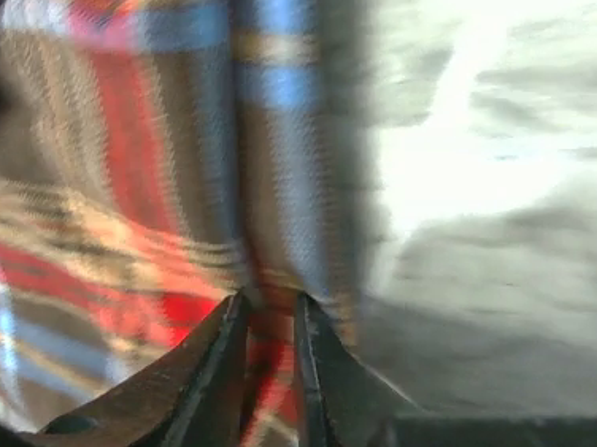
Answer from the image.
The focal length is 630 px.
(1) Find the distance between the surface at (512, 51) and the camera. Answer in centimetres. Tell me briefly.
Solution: The camera is 10.0cm from the surface at (512, 51).
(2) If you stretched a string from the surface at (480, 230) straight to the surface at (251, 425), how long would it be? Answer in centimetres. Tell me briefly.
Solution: I get 7.7cm.
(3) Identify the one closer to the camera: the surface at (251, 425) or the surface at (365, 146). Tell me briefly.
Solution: Going with the surface at (365, 146).
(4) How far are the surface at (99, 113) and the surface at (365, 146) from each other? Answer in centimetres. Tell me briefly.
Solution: Estimated: 5.6cm.
